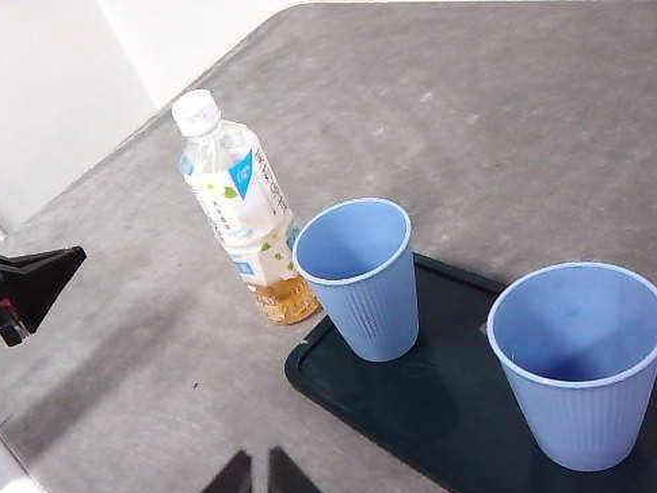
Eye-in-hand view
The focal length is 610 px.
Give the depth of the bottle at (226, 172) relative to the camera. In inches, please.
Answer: 16.9 inches
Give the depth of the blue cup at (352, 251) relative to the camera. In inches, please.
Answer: 18.1 inches
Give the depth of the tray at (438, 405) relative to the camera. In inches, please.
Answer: 16.9 inches
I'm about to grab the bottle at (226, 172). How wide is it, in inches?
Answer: 2.3 inches
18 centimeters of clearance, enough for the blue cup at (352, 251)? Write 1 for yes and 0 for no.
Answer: 1
